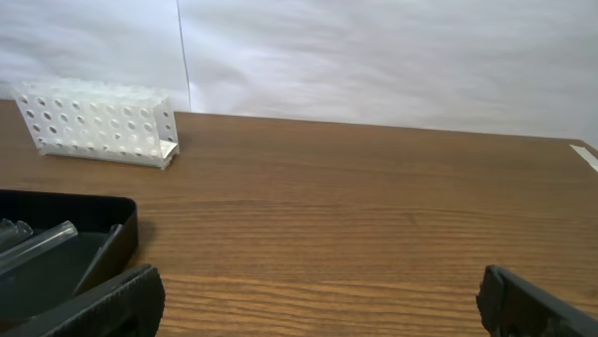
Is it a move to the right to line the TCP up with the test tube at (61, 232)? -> No
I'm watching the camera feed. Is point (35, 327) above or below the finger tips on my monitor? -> Below
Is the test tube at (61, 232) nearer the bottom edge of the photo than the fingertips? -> No
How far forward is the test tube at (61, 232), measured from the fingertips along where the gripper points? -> Roughly 0.183 metres
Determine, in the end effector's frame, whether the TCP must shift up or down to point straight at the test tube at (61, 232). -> Down
